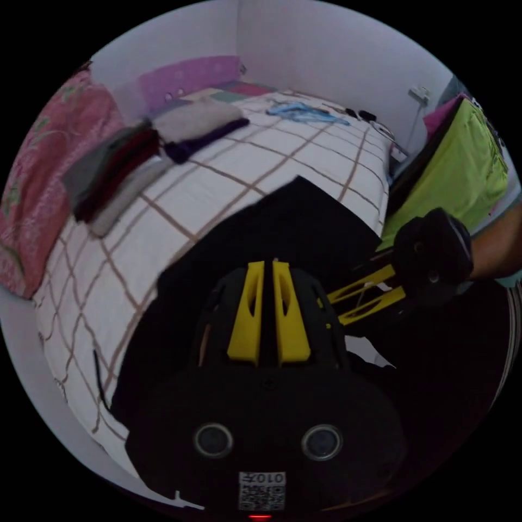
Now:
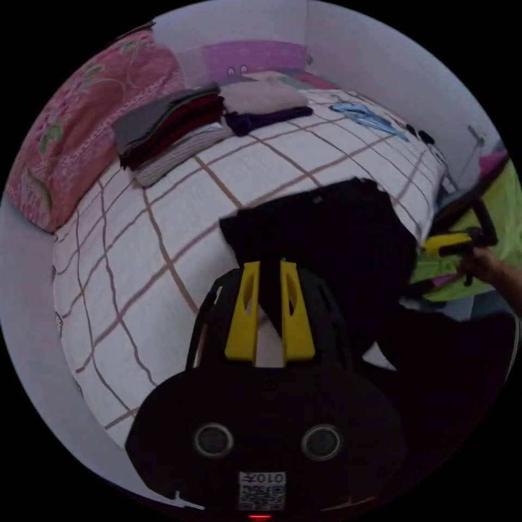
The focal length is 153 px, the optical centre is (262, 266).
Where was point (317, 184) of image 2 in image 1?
[262, 194]
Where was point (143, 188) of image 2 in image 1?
[100, 238]
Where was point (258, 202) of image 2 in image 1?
[207, 227]
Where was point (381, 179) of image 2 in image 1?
[327, 170]
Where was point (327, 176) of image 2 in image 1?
[270, 183]
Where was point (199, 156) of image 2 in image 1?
[145, 193]
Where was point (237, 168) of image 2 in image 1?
[182, 198]
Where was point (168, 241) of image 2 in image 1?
[133, 287]
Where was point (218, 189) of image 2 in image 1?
[168, 224]
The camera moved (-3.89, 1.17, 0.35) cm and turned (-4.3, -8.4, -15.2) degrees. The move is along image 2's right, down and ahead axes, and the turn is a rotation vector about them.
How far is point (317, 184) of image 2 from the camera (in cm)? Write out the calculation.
In image 1: (262, 194)
Lens distortion: too large to triangulate
Depth by eye ≈ 36.3 cm
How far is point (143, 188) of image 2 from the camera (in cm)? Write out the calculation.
In image 1: (100, 238)
Lens distortion: too large to triangulate
Depth by eye ≈ 38.9 cm
